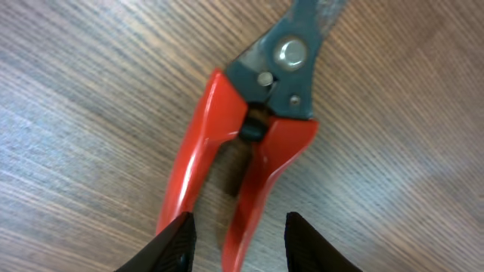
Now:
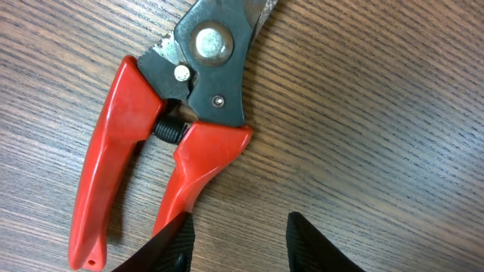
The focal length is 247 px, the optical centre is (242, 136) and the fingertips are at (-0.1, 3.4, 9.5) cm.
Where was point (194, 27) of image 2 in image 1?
[277, 40]
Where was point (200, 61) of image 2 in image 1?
[280, 68]
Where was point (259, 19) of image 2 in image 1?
[324, 32]
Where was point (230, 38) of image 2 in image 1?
[304, 48]
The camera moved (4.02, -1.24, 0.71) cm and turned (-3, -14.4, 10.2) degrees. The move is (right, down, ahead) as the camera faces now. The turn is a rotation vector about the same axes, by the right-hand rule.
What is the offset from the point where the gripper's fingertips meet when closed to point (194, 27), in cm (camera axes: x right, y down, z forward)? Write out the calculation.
Same point in image 1: (277, 40)
Lens distortion: small
With the camera's turn undone = (277, 40) rotated by (3, 14.4, -10.2) degrees = (324, 7)
Parallax in x = 324 - 194 = 130 px
Pixels from centre = 324 - 242 = 82 px
Depth = (focal length · move right - pixels from centre · move ahead) / parallax = (247 · 4.02 - 82 · 0.71) / 130 = (992.94 - 58.22) / 130 = 934.72 / 130 = 7.2 cm
Right of the camera = (x - centre x) · depth / focal length = (194 - 242) · 7.2 / 247 = -1.4 cm
Down from the camera = (y - centre y) · depth / focal length = (27 - 136) · 7.2 / 247 = -3.2 cm
From the fingertips = (right, down, depth) - fingertips = (-1.4, -3.2, 7.2) - (-0.1, 3.4, 9.5) = (-1.3, -6.6, -2.3) cm
Would closing now pinch that exact spot? no
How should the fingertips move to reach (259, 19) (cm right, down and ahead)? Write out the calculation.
Same point in image 1: (324, 32)
Lens distortion: small
With the camera's turn undone = (324, 32) rotated by (3, 14.4, -10.2) degrees = (379, -18)
Parallax in x = 379 - 259 = 120 px
Pixels from centre = 379 - 242 = 137 px
Depth = (focal length · move right - pixels from centre · move ahead) / parallax = (247 · 4.02 - 137 · 0.71) / 120 = (992.94 - 97.27) / 120 = 895.67 / 120 = 7.5 cm
Right of the camera = (x - centre x) · depth / focal length = (259 - 242) · 7.5 / 247 = 0.5 cm
Down from the camera = (y - centre y) · depth / focal length = (19 - 136) · 7.5 / 247 = -3.6 cm
From the fingertips = (right, down, depth) - fingertips = (0.5, -3.6, 7.5) - (-0.1, 3.4, 9.5) = (0.6, -7.0, -2.0) cm
Would closing now pinch that exact spot? no
